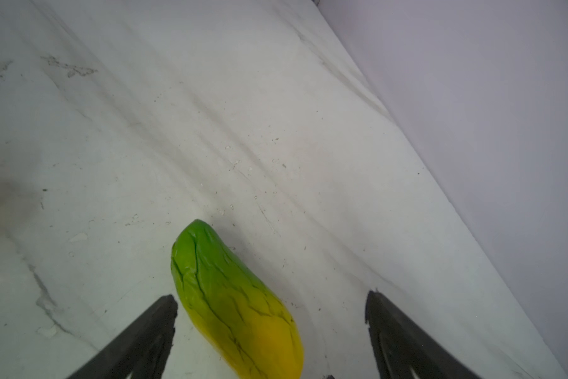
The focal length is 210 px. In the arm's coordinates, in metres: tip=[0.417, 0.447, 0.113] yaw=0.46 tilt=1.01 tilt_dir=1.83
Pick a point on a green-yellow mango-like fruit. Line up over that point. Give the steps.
Green-yellow mango-like fruit: at (239, 315)
Where the gripper would land: (243, 306)
Offset right in the image ≈ -0.002 m
Offset up in the image ≈ -0.004 m
Image right, in the arm's axes = (cos(yaw), sin(yaw)) = (cos(0.46), sin(0.46)) = (0.896, 0.444)
Image up, in the arm's axes = (-sin(yaw), cos(yaw)) = (-0.444, 0.896)
Move = offset right × image right + offset up × image up = -0.002 × (0.896, 0.444) + (-0.004) × (-0.444, 0.896) = (0.000, -0.004) m
Goal = tip + move = (0.417, 0.447) + (0.000, -0.004) = (0.417, 0.443) m
Length of the move = √(0.000² + (-0.004)²) = 0.004 m
Lined up already (within 0.02 m)? 0.004 < 0.02, so yes
